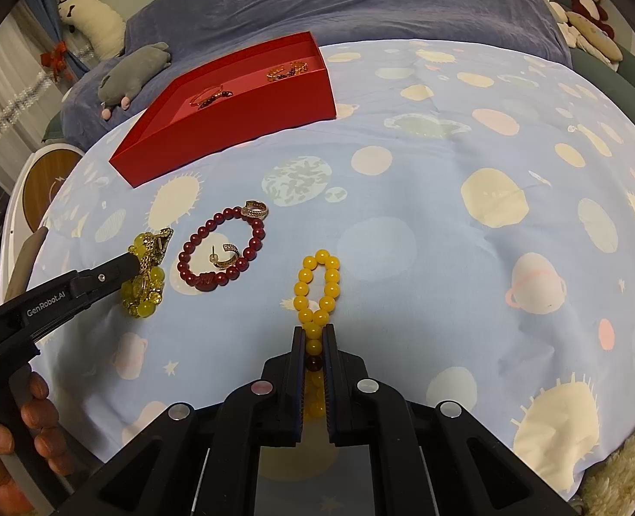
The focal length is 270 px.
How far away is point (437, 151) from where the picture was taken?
0.560ft

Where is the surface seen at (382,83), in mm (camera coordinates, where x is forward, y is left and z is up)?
(246, -72, 195)

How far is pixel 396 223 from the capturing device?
0.484ft

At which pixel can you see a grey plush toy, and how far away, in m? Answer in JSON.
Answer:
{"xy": [133, 77], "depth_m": 0.757}

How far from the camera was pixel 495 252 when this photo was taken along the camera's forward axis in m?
0.123

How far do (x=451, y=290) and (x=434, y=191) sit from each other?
0.217 ft

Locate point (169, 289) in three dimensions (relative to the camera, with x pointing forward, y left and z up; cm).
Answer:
(16.1, 10.0, -2.1)

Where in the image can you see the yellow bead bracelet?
[319, 281]

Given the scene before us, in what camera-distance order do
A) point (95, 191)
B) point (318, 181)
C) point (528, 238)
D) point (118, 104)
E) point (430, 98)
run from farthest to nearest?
point (118, 104) → point (95, 191) → point (430, 98) → point (318, 181) → point (528, 238)

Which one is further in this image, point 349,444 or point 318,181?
point 318,181

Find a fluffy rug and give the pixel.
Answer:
[615,488]

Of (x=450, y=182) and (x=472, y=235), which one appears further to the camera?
(x=450, y=182)

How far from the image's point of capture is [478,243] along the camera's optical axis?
129 mm

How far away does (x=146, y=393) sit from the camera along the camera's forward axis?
12.6 centimetres

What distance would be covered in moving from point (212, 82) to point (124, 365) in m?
0.431

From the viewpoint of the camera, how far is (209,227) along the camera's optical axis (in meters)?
0.179

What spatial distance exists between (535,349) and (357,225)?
119 millimetres

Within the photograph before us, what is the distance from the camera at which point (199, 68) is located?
1.070 ft

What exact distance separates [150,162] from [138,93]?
3.371 feet

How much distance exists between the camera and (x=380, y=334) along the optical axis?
0.391 feet
